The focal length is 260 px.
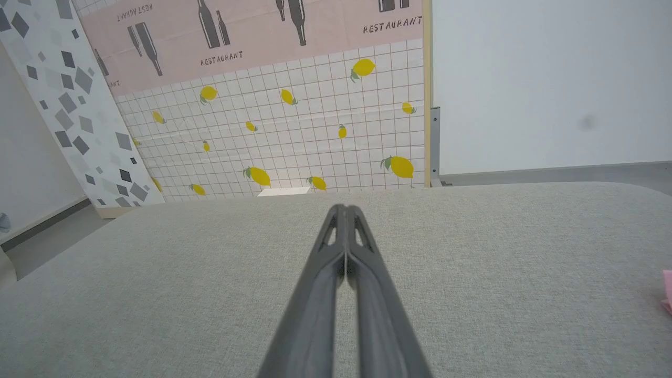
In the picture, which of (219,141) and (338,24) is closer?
(338,24)

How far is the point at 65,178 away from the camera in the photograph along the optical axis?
64.41 inches

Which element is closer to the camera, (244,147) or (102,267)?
(102,267)

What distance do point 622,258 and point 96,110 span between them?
167.9cm

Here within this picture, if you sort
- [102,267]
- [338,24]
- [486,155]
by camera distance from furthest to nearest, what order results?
[486,155]
[338,24]
[102,267]

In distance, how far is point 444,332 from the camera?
215 millimetres

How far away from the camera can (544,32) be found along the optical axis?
818 mm

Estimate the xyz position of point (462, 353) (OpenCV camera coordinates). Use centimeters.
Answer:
(9.8, 12.8, 19.8)

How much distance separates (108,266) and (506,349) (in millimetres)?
517

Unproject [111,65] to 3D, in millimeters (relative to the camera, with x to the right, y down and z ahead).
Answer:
(-910, -499, 1017)

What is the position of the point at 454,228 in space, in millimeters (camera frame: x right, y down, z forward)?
(152, 52, 333)

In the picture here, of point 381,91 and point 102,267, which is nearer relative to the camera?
point 102,267

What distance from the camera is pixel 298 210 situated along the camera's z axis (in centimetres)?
44.6

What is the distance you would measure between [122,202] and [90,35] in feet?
2.69

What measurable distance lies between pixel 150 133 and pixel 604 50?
5.707ft

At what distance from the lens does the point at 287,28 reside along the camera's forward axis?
835 mm

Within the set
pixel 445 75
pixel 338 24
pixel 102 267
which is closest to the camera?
pixel 102 267

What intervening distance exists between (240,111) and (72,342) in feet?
2.84

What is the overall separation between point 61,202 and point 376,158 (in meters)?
2.06

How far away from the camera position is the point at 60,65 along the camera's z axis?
107.1cm

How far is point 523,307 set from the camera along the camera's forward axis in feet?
0.72

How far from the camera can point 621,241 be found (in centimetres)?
26.9

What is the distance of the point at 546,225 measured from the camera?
312 mm
